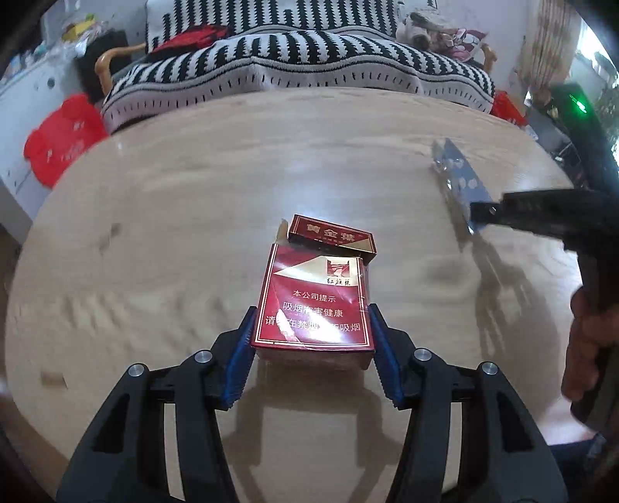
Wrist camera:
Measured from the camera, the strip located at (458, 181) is 19 cm away.
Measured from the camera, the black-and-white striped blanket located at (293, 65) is 58 cm away.
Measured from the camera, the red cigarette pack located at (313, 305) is 11 cm away.
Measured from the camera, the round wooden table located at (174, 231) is 19 cm away.
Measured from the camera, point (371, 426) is 11 cm away.
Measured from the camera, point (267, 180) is 22 cm away.
